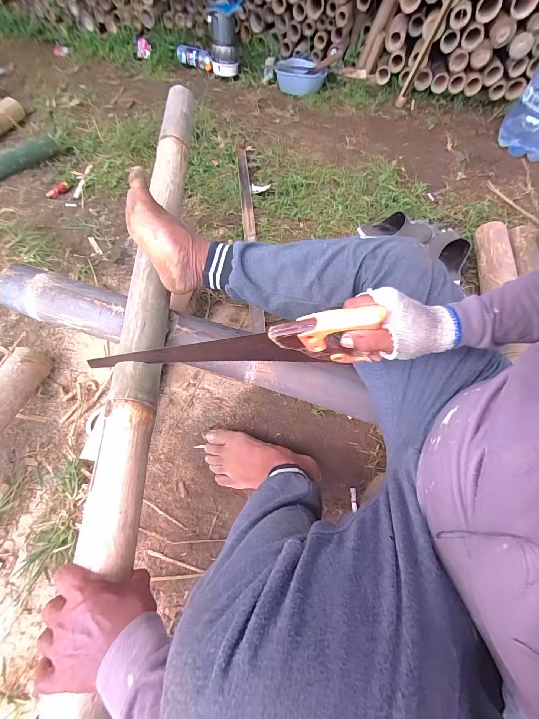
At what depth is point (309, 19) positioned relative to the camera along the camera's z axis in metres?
1.360

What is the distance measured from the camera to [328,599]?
199 mm

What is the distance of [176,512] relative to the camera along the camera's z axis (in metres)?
0.536

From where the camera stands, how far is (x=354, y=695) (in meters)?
0.159

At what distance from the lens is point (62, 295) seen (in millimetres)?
552

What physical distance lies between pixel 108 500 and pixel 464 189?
1.511 m

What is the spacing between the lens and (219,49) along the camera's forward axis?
4.403 ft

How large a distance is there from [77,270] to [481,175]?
150.5 centimetres

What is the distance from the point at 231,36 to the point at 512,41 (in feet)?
3.815

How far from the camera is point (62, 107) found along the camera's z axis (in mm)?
1291

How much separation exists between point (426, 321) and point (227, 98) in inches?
59.04

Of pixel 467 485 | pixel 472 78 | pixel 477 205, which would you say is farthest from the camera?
pixel 472 78

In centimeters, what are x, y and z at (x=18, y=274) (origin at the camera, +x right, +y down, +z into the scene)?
(-47.5, -16.1, 56.3)

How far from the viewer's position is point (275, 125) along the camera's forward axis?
48.71 inches

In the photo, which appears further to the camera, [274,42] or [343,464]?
[274,42]

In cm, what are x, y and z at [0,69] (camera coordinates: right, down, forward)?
(-135.1, -145.6, 149.3)

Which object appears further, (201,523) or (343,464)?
(343,464)

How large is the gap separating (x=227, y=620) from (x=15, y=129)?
1.721 meters

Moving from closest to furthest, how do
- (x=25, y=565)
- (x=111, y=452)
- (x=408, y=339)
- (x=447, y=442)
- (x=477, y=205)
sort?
(x=447, y=442) → (x=408, y=339) → (x=111, y=452) → (x=25, y=565) → (x=477, y=205)

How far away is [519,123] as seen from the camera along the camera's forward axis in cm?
126.1

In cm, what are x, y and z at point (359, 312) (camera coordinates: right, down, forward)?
(10.6, -5.5, 35.1)

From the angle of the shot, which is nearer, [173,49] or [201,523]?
[201,523]

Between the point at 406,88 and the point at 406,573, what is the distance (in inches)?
74.07
